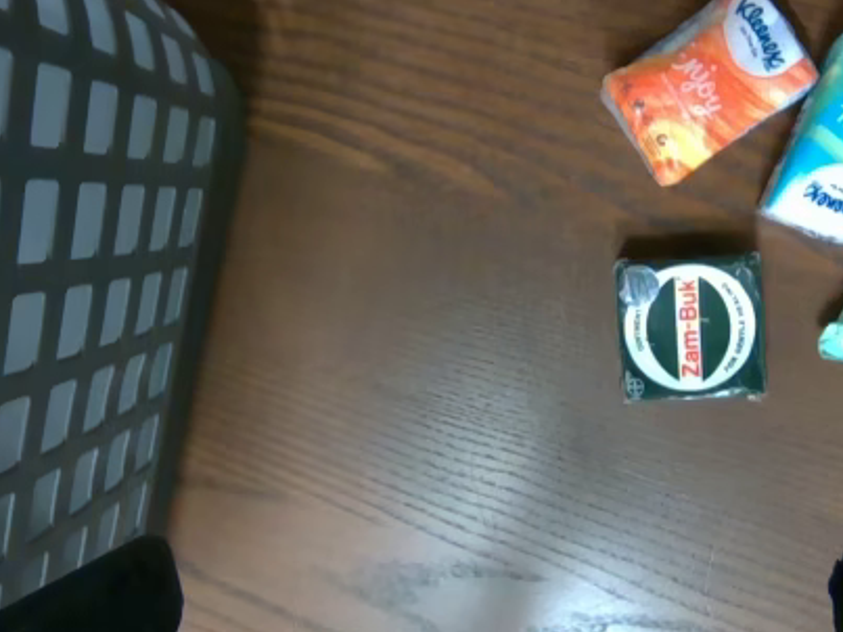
Do you think the square green ointment tin located at 691,302 is narrow enough for the gripper fingers if they open to 2.6 centimetres? True or false?
False.
Is the orange Kleenex pack narrow enough to fit in the gripper, which opens to 2.2 centimetres? True or false?
False.
To be horizontally centred in the wrist-camera photo, does the square green ointment tin located at 691,302 need to move right or left?
Left.
To get the square green ointment tin located at 691,302 to the orange Kleenex pack, which way does it have to go in the frame: down or up?
Up.
